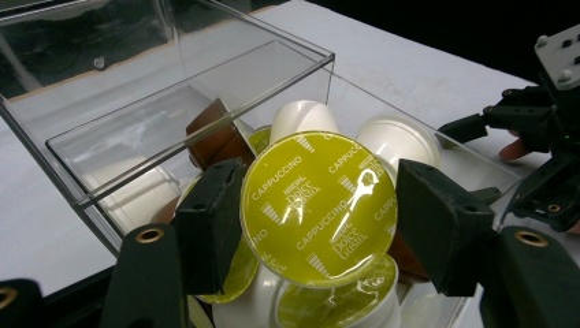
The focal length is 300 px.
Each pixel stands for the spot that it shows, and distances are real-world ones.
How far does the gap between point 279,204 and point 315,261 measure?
20mm

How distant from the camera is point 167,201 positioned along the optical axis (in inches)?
5.50

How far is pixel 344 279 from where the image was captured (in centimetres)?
8.5

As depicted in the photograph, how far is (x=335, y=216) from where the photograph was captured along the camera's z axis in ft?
0.292

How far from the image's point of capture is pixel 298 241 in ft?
0.285

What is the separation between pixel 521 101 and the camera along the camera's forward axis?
0.882 ft

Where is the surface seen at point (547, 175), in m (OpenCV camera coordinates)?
(0.184, 0.008, 0.210)

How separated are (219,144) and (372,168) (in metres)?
0.098

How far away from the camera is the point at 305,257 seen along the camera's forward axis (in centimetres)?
8.6

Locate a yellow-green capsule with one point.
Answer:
(318, 208)

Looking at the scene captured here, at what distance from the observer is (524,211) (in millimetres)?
212

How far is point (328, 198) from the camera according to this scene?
0.090m

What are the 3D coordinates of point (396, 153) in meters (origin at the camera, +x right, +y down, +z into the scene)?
(0.062, -0.006, 0.175)
